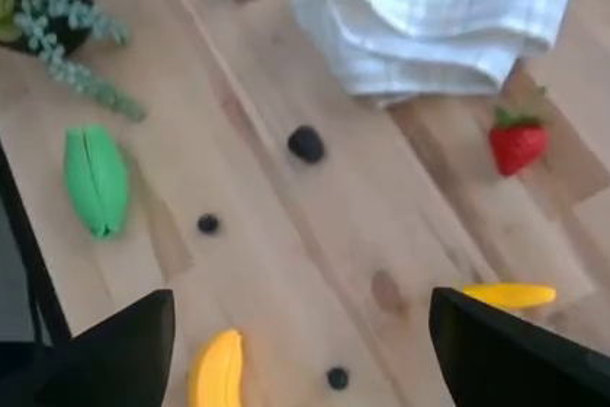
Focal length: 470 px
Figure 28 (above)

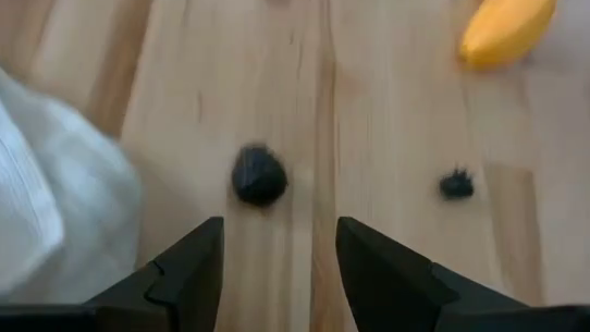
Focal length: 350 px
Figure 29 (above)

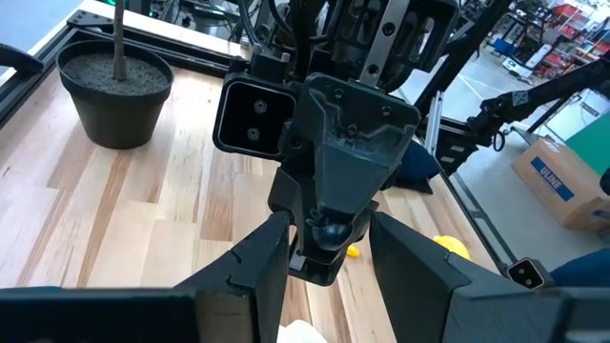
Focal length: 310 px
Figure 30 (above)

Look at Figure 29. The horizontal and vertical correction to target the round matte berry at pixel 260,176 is 0.8 centimetres left and 0.6 centimetres up.
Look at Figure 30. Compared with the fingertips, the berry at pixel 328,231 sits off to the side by 0.3 centimetres left.
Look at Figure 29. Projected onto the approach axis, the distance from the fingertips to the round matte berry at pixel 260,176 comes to 3.7 centimetres.
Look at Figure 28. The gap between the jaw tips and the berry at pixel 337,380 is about 22.8 centimetres.
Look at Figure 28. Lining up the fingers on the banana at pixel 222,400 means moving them 3.9 centimetres left and 16.9 centimetres down.
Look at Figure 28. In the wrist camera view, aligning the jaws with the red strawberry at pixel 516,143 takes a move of 14.0 centimetres right and 0.4 centimetres up.
